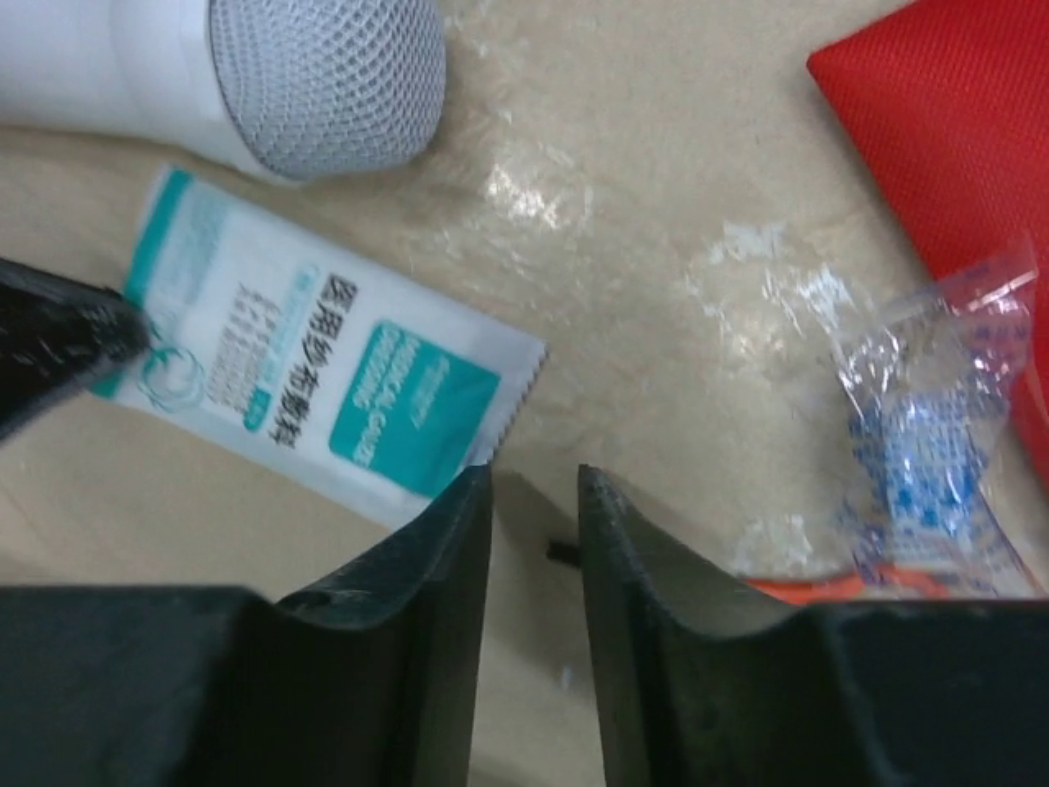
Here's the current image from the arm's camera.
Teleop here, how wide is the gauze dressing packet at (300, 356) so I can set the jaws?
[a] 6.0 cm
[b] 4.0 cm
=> a
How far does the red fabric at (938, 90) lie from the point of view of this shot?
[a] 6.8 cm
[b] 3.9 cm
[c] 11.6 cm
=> c
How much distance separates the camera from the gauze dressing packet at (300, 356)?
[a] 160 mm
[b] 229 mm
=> a
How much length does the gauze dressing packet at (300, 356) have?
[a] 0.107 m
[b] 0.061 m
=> a
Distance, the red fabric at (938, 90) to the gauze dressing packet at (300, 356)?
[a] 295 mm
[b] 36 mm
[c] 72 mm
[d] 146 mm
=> d
